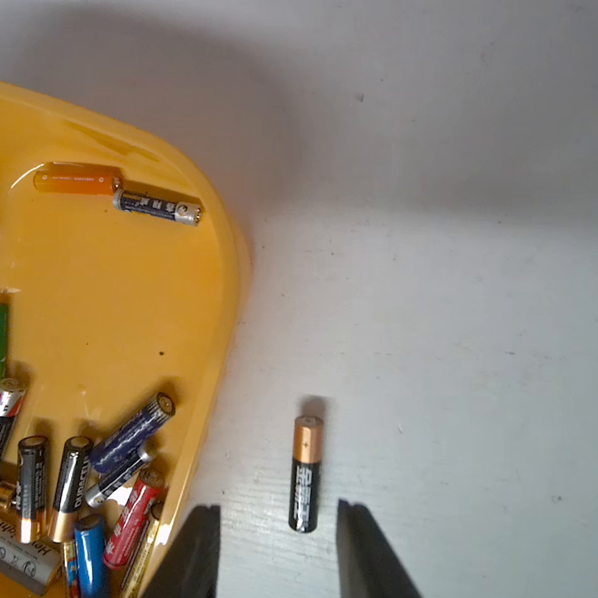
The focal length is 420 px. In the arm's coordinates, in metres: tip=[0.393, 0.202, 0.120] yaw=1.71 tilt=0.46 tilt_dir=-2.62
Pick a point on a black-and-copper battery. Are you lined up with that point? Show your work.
Black-and-copper battery: pixel (308, 424)
Spot straight below the gripper: (314, 394)
Offset right in the image ≈ -0.001 m
Offset up in the image ≈ -0.010 m
Image right, in the arm's axes = (cos(yaw), sin(yaw)) = (cos(1.71), sin(1.71)) = (-0.139, 0.990)
Image up, in the arm's axes = (-sin(yaw), cos(yaw)) = (-0.990, -0.139)
Move = offset right × image right + offset up × image up = -0.001 × (-0.139, 0.990) + (-0.010) × (-0.990, -0.139) = (0.010, 0.000) m
New position = tip + move = (0.393, 0.202) + (0.010, 0.000) = (0.403, 0.202) m
Length of the move = √(0.010² + 0.000²) = 0.010 m
Lined up (within 0.02 m)? 0.010 < 0.02, so yes
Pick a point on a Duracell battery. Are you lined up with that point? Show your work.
Duracell battery: pixel (33, 445)
Spot straight below the gripper: (314, 394)
Offset right in the image ≈ -0.143 m
Offset up in the image ≈ -0.031 m
Image right, in the arm's axes = (cos(yaw), sin(yaw)) = (cos(1.71), sin(1.71)) = (-0.139, 0.990)
Image up, in the arm's axes = (-sin(yaw), cos(yaw)) = (-0.990, -0.139)
Move = offset right × image right + offset up × image up = -0.143 × (-0.139, 0.990) + (-0.031) × (-0.990, -0.139) = (0.051, -0.137) m
New position = tip + move = (0.393, 0.202) + (0.051, -0.137) = (0.444, 0.065) m
Length of the move = √(0.051² + (-0.137)²) = 0.146 m
Lined up (within 0.02 m)? 0.146 ≥ 0.02, so no
